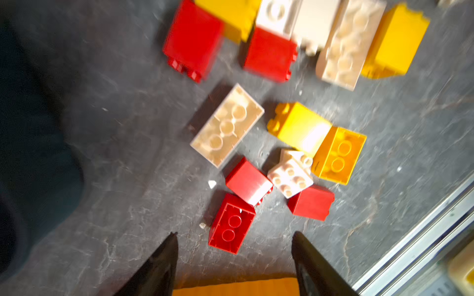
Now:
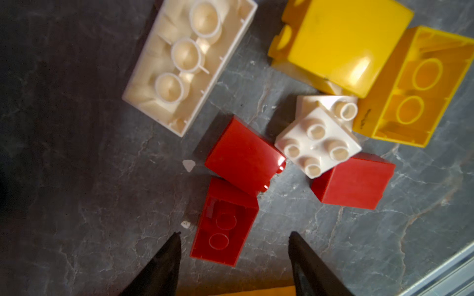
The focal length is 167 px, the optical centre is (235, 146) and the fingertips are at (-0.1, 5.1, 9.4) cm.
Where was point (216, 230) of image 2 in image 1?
[228, 227]
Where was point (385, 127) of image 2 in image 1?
[327, 172]
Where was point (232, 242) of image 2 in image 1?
[236, 237]
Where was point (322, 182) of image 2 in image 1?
[293, 201]
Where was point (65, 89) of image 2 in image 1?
[145, 131]
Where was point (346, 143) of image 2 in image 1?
[305, 179]
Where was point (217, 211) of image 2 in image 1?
[230, 214]
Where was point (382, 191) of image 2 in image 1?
[328, 209]
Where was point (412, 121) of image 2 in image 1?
[339, 170]
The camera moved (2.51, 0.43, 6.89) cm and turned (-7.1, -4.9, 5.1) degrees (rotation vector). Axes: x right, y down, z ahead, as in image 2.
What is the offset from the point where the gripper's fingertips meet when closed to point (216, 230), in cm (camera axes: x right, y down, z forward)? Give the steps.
Same point in image 1: (228, 227)
Lens distortion: small
Without the rotation = (228, 227) rotated by (7.1, 4.9, -5.1) degrees = (248, 203)
Shift in x = 248 − 216 = 32 px
Pixels from centre = 248 − 235 = 13 px
Depth = (focal length × move right − pixels from centre × move ahead) ÷ shift = (167 × 2.51 − 13 × 6.89) ÷ 32 = (419.17 − 89.57) ÷ 32 = 329.6 ÷ 32 = 10.3 cm
Right of the camera ≈ -1.1 cm
Down from the camera ≈ 4.8 cm
Offset = (right, down, depth) − fingertips = (-1.1, 4.8, 10.3) − (-0.1, 5.1, 9.4) = (-1.0, -0.3, 0.9) cm
Between the fingers? maybe
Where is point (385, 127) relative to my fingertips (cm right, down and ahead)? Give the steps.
Same point in image 1: (327, 172)
Lens distortion: small
Without the rotation = (327, 172) rotated by (7.1, 4.9, -5.1) degrees = (347, 143)
Shift in x = 347 − 385 = -38 px
Pixels from centre = 347 − 235 = 112 px
Depth = (focal length × move right − pixels from centre × move ahead) ÷ shift = (167 × 2.51 − 112 × 6.89) ÷ (-38) = (419.17 − 771.68) ÷ (-38) = -352.51 ÷ (-38) = 9.3 cm
Right of the camera = (x − centre x) × depth ÷ focal length = (385 − 235) × 9.3 ÷ 167 = 8.4 cm
Down from the camera = (y − centre y) × depth ÷ focal length = (127 − 146) × 9.3 ÷ 167 = -1.1 cm
Offset = (right, down, depth) − fingertips = (8.4, -1.1, 9.3) − (-0.1, 5.1, 9.4) = (8.5, -6.2, -0.1) cm
Between the fingers? no
